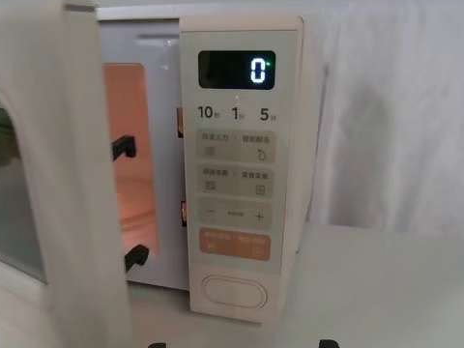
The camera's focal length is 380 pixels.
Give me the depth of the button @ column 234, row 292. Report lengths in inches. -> 12.8
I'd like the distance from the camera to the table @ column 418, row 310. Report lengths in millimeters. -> 373
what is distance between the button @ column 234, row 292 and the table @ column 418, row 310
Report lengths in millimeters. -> 190
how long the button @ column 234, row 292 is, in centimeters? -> 5.7
